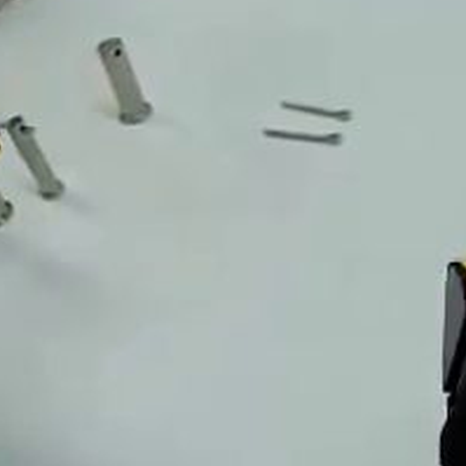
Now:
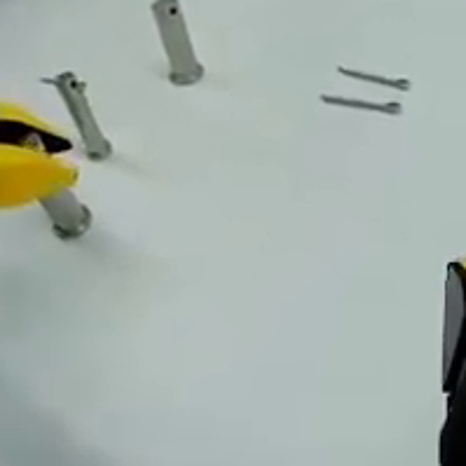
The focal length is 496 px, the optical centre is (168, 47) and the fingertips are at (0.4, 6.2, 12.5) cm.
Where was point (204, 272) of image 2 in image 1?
[155, 303]
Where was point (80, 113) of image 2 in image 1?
[29, 153]
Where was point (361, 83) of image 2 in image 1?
[303, 115]
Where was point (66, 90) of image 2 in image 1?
[15, 133]
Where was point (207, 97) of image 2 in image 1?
[154, 135]
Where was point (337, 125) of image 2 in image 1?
[282, 157]
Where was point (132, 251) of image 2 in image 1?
[92, 284]
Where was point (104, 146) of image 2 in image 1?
[56, 186]
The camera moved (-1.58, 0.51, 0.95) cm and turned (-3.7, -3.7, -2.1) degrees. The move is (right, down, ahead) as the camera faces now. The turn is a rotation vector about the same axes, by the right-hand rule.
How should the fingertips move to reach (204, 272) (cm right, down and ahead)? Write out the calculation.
Match in image 1: (155, 303)
Lens distortion: too large to triangulate
Depth: about 22.5 cm
Right of the camera: about 1.8 cm
Down from the camera: about 11.0 cm
From the fingertips = (right, down, depth) - fingertips = (1.8, 11.0, 22.5) - (0.4, 6.2, 12.5) = (1.4, 4.8, 10.0) cm
Between the fingers? no
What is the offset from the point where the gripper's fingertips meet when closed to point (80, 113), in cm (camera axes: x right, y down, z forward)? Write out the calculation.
Match in image 1: (29, 153)
Lens distortion: too large to triangulate
Depth: about 30.7 cm
Right of the camera = (x - centre x) * depth / focal length = (80 - 168) * 30.7 / 496 = -5.4 cm
Down from the camera = (y - centre y) * depth / focal length = (113 - 47) * 30.7 / 496 = 4.1 cm
From the fingertips = (right, down, depth) - fingertips = (-5.4, 4.1, 30.7) - (0.4, 6.2, 12.5) = (-5.8, -2.1, 18.2) cm
Between the fingers? no
